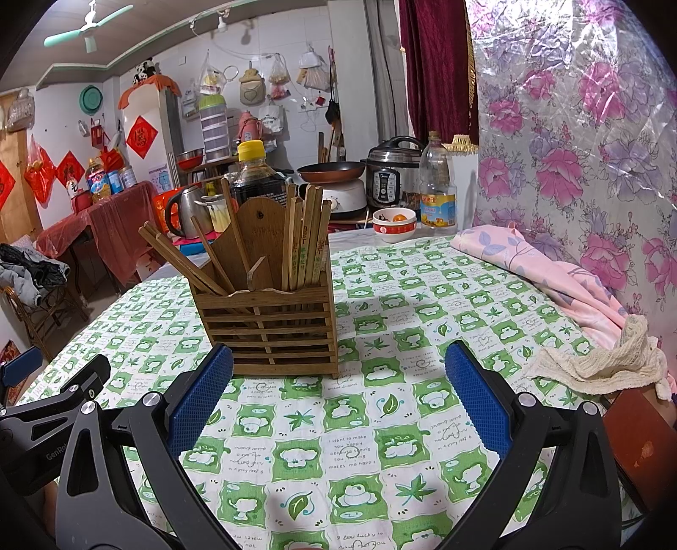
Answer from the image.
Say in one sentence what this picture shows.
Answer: A robot gripper is held over a table in a cluttered home kitchen, facing a slatted wooden holder full of chopsticks and other utensils.
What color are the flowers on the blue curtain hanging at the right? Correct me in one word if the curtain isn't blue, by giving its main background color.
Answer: Silver
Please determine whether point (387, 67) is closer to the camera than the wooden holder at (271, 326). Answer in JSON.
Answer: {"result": false}
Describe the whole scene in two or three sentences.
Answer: The view is of a lived-in room with a table in front, where a wooden utensil holder stands on a patterned cloth and some fabric lies at the right. Behind it are kitchen appliances, bottles and a pan, with bags and other items hanging on a white wall. A ceiling fan, red decorations and a flowered curtain surround the area, and the dark arms of a gripper reach in from the bottom.
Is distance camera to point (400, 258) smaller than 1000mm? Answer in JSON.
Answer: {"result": true}
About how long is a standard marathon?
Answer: A standard marathon is about 42.2 kilometres, or 26.2 miles, long.
